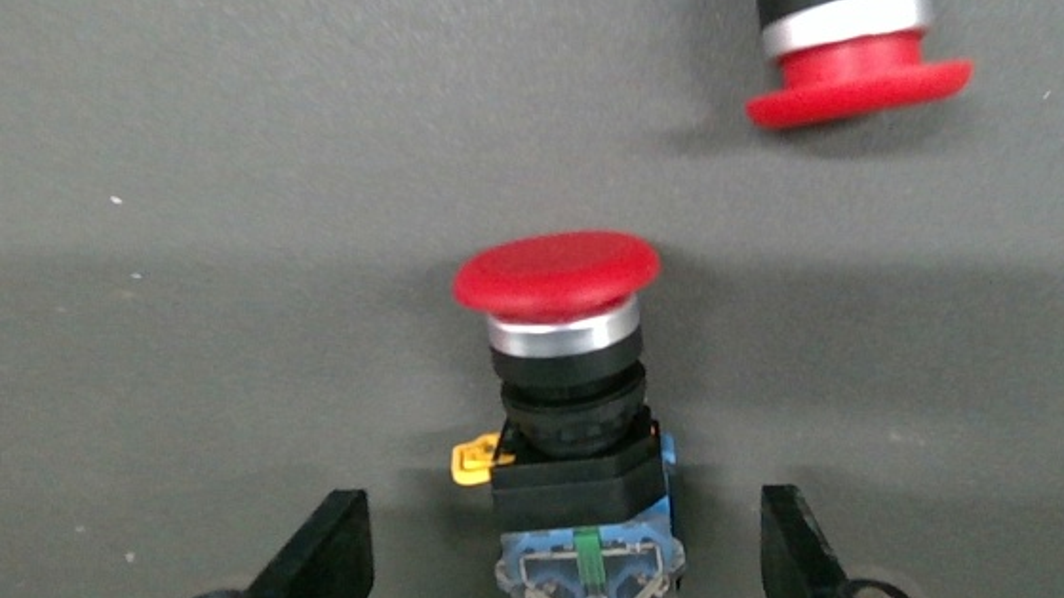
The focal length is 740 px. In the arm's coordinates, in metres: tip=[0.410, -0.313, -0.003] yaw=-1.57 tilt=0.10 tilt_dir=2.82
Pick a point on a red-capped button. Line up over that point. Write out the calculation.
Red-capped button: pixel (568, 446)
Spot straight below the gripper: (568, 542)
Error right in the picture ≈ 0.002 m
Error up in the picture ≈ 0.031 m
Picture right, in the arm's axes = (cos(yaw), sin(yaw)) = (cos(-1.57), sin(-1.57)) = (0.001, -1.000)
Picture up, in the arm's axes = (-sin(yaw), cos(yaw)) = (1.000, 0.001)
Move = error right · picture right + error up · picture up = 0.002 · (0.001, -1.000) + 0.031 · (1.000, 0.001) = (0.031, -0.002) m
New position = tip + move = (0.410, -0.313) + (0.031, -0.002) = (0.441, -0.315) m
Length of the move = √(0.031² + (-0.002)²) = 0.031 m
Lined up to begin with (within 0.02 m)? 0.031 ≥ 0.02, so no
